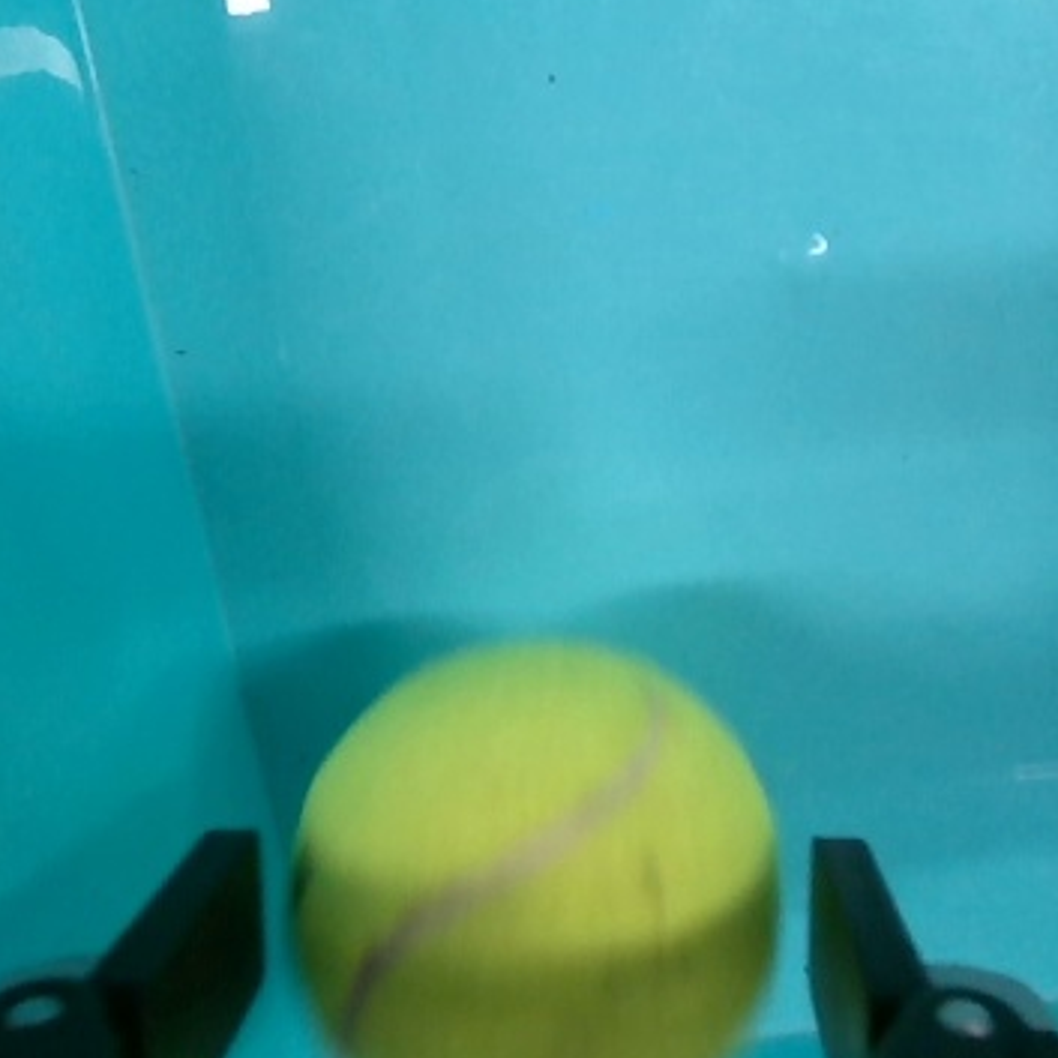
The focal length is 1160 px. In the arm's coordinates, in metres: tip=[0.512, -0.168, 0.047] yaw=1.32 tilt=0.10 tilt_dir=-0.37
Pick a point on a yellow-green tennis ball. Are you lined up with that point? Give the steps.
Yellow-green tennis ball: pixel (534, 891)
Going straight down, the gripper lands at: (542, 882)
Error right in the picture ≈ -0.001 m
Error up in the picture ≈ 0.006 m
Picture right, in the arm's axes = (cos(yaw), sin(yaw)) = (cos(1.32), sin(1.32)) = (0.248, 0.969)
Picture up, in the arm's axes = (-sin(yaw), cos(yaw)) = (-0.969, 0.248)
Move = error right × picture right + error up × picture up = -0.001 × (0.248, 0.969) + 0.006 × (-0.969, 0.248) = (-0.006, 0.001) m
New position = tip + move = (0.512, -0.168) + (-0.006, 0.001) = (0.506, -0.167) m
Distance to move = √((-0.006)² + 0.001²) = 0.006 m
Lined up (within 0.02 m)? 0.006 < 0.02, so yes
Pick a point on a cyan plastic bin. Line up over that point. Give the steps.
Cyan plastic bin: pixel (906, 238)
Going straight down, the gripper lands at: (542, 882)
Error right in the picture ≈ 0.059 m
Error up in the picture ≈ 0.087 m
Picture right, in the arm's axes = (cos(yaw), sin(yaw)) = (cos(1.32), sin(1.32)) = (0.248, 0.969)
Picture up, in the arm's axes = (-sin(yaw), cos(yaw)) = (-0.969, 0.248)
Move = error right × picture right + error up × picture up = 0.059 × (0.248, 0.969) + 0.087 × (-0.969, 0.248) = (-0.070, 0.079) m
New position = tip + move = (0.512, -0.168) + (-0.070, 0.079) = (0.442, -0.089) m
Distance to move = √((-0.070)² + 0.079²) = 0.106 m
Lined up before the move (within 0.02 m)? 0.106 ≥ 0.02, so no
